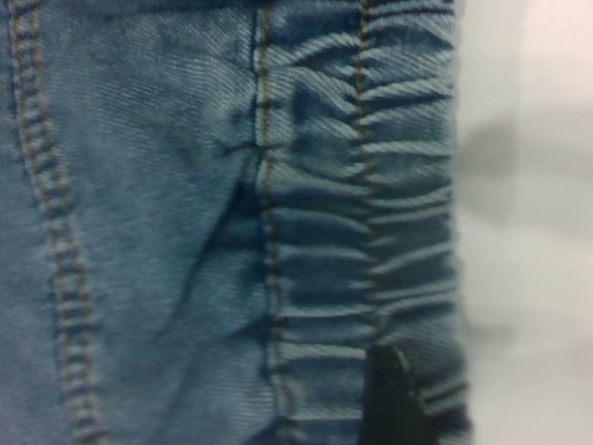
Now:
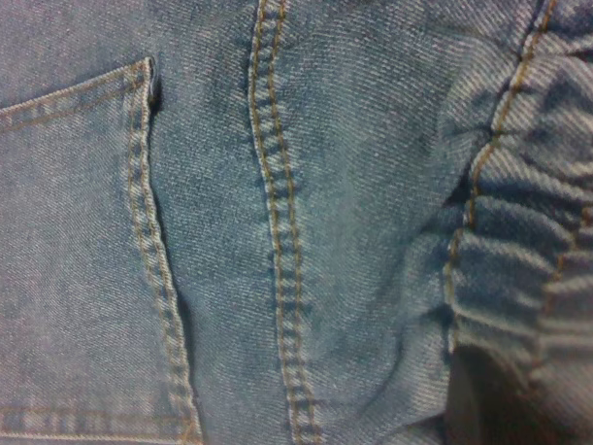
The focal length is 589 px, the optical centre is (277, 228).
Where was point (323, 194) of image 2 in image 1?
[97, 210]
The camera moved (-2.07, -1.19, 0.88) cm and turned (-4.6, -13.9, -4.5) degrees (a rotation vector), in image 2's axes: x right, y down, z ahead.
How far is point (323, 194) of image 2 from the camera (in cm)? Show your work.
In image 1: (97, 210)
Lens distortion: small
Corrected for the turn = (97, 210) rotated by (4.6, 13.9, 4.5) degrees = (248, 156)
Parallax in x = 248 - 323 = -75 px
Pixels from centre = 248 - 277 = -29 px
Depth = (focal length * move right - pixels from centre * move ahead) / parallax = (589 * (-2.07) - (-29) * 0.88) / (-75) = (-1219.23 - (-25.52)) / (-75) = -1193.71 / (-75) = 15.9 cm
